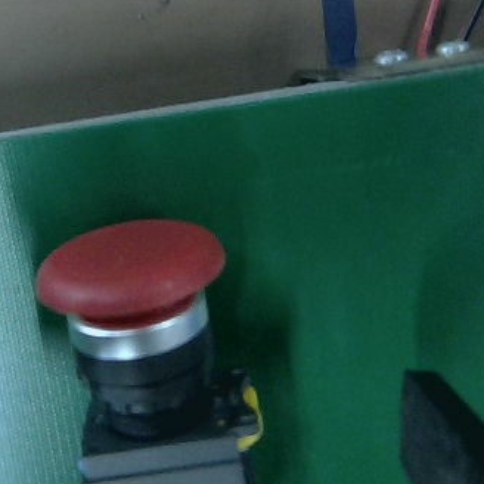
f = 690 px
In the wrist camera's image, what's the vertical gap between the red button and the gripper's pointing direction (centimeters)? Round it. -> Should be 3 cm up.
